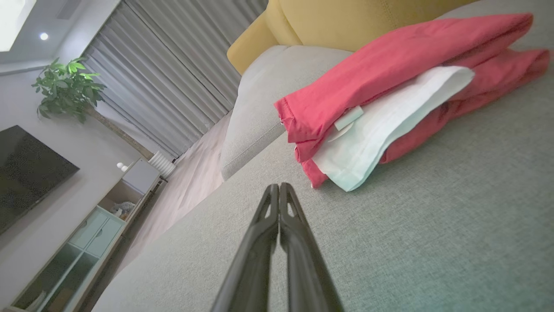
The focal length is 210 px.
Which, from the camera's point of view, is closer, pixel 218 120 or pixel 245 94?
pixel 245 94

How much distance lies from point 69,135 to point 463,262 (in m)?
3.69

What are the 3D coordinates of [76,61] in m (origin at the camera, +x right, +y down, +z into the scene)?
(-2.756, -1.538, 2.795)

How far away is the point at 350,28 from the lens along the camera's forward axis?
59.8 cm

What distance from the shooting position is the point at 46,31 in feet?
8.31

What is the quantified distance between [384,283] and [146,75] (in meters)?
4.12

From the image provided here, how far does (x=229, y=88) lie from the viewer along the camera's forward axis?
3498mm

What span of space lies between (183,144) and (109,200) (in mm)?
1642

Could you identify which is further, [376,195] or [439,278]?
[376,195]

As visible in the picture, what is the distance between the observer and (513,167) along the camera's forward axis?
5.05 inches

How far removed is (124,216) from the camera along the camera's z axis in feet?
7.76

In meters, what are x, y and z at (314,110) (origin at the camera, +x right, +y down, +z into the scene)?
(0.039, -0.066, 0.225)

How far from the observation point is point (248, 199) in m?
0.30

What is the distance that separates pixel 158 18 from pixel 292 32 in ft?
8.64

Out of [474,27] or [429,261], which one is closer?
[429,261]

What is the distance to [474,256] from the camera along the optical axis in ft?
0.38

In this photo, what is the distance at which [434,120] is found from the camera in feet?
0.54

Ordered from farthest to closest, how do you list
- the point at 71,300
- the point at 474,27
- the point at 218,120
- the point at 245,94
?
the point at 218,120
the point at 71,300
the point at 245,94
the point at 474,27

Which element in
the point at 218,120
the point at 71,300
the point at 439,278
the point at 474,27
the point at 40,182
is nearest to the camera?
the point at 439,278

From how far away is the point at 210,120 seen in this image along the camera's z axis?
373.2 cm

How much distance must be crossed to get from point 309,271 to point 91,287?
266.5cm

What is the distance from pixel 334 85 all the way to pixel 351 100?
0.06 meters

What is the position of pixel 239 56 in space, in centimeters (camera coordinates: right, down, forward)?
(-47.2, -146.4, 267.2)
